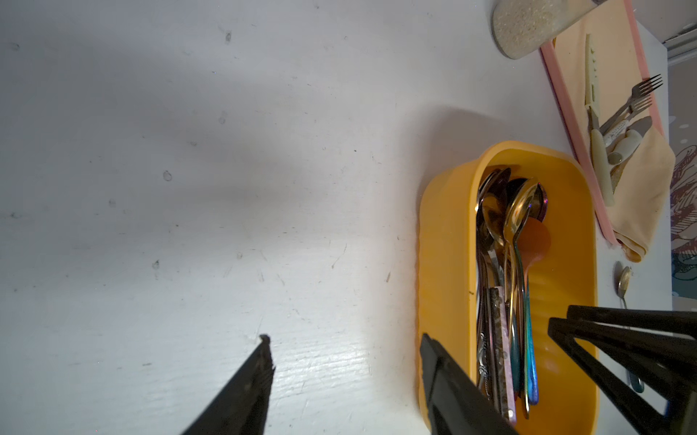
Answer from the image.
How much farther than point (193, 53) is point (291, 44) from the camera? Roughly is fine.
approximately 1 inch
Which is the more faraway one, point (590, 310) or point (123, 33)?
point (590, 310)
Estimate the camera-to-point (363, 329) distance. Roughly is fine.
approximately 8 inches
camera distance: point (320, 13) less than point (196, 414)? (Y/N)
N
